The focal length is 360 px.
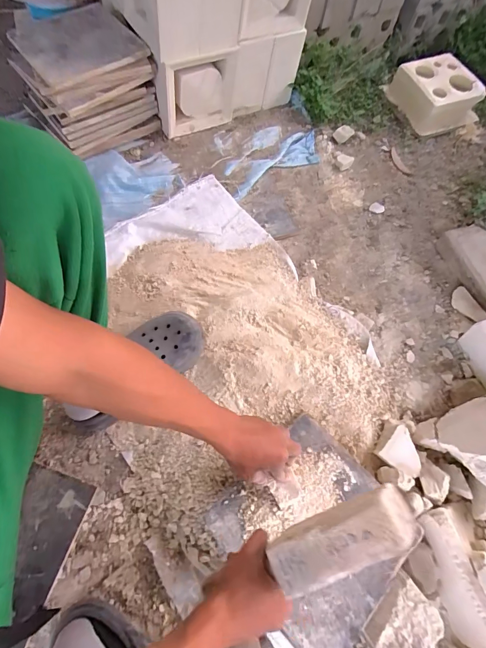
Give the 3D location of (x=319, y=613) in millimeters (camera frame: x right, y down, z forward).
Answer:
(103, 396, 522)

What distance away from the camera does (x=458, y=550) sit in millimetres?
573

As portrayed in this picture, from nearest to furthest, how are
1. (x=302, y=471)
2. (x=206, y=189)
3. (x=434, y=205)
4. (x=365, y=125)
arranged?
(x=302, y=471)
(x=206, y=189)
(x=434, y=205)
(x=365, y=125)

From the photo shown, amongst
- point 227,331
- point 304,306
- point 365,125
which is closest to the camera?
point 227,331

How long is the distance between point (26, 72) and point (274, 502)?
1.002m

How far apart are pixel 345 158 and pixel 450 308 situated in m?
0.499

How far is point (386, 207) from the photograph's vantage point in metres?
0.957

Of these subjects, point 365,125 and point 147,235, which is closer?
point 147,235

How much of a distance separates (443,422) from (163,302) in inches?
22.46

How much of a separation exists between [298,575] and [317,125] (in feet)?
3.591

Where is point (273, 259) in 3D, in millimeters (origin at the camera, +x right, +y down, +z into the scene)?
(70, -153, 834)

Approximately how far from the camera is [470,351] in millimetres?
749

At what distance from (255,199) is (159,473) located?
0.662 m

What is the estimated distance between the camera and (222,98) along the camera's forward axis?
3.214ft

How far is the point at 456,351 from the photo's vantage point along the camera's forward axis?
79.3 cm

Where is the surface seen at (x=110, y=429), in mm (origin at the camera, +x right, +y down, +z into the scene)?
(-238, 187, 639)

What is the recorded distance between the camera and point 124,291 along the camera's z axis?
0.732 m

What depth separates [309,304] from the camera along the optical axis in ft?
2.502

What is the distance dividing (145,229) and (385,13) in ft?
3.334

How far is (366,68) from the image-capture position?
46.14 inches

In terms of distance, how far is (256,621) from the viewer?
0.393m

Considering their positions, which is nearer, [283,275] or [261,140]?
[283,275]

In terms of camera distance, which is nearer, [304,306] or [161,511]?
[161,511]
